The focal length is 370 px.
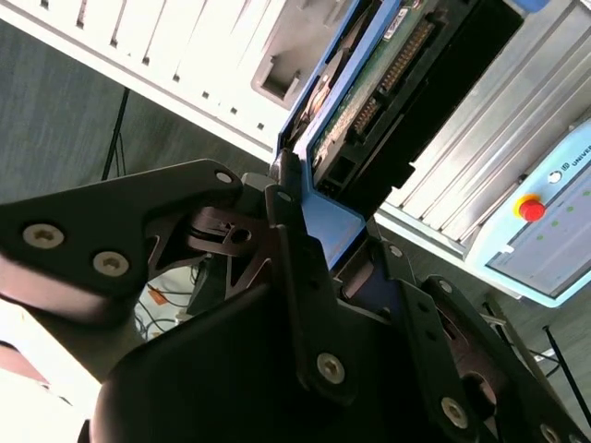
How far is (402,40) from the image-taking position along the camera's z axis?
0.116 m

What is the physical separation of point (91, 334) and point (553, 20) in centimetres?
54.5

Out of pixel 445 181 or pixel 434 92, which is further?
pixel 445 181

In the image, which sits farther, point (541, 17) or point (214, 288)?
point (214, 288)

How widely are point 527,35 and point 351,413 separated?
1.673ft

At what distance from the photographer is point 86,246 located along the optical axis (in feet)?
0.233

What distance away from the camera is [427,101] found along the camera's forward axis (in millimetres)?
118

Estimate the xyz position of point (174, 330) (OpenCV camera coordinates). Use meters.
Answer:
(-0.022, 0.021, 0.068)

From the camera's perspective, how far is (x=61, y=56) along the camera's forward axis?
1.185 metres

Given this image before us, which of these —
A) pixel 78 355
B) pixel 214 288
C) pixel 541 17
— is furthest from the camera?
pixel 214 288

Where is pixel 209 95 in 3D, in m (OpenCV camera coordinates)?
(-0.108, -0.157, 0.465)

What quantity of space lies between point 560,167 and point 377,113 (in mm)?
468

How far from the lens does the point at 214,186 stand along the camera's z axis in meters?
0.106

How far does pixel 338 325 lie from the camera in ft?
0.259

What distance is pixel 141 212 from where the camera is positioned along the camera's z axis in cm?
8.5

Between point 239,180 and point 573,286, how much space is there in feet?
2.200

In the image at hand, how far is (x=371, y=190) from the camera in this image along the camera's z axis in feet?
0.440

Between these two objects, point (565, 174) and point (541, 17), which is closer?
point (541, 17)

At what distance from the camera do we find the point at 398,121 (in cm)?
12.2

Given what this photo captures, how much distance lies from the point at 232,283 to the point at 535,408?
0.278 feet

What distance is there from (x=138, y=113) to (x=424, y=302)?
4.471ft

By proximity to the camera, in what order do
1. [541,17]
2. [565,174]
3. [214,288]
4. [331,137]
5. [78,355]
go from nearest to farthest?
1. [78,355]
2. [331,137]
3. [541,17]
4. [565,174]
5. [214,288]

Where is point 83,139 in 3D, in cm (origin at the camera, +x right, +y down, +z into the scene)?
(-77.2, -28.9, 132.9)
